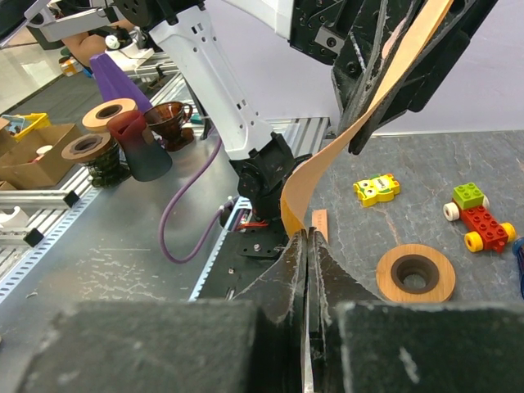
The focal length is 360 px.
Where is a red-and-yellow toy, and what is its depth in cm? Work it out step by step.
Position in the image: (490, 233)
Opposite edges: (453, 196), (502, 250)
Size in the image = sqrt((502 - 453)**2 + (250 - 196)**2) = 73 px
True size ~ 10.3 cm
Depth = focal length * true size / size in the image = 360 * 10.3 / 73 = 50.8 cm
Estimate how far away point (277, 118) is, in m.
0.861
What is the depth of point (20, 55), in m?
3.986
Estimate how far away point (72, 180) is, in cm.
81.5
